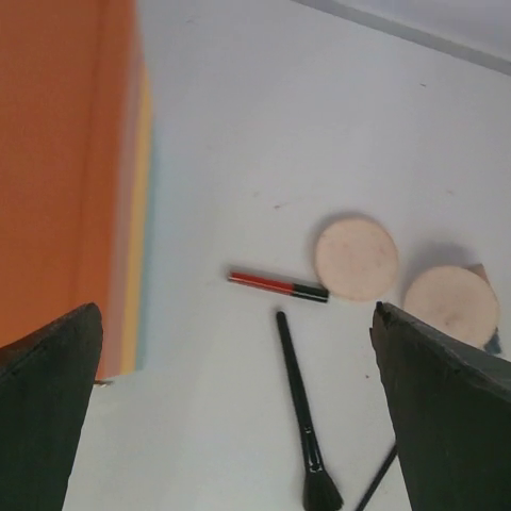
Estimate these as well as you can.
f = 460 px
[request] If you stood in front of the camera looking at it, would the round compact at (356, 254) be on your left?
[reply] Yes.
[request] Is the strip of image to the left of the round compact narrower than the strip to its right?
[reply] No.
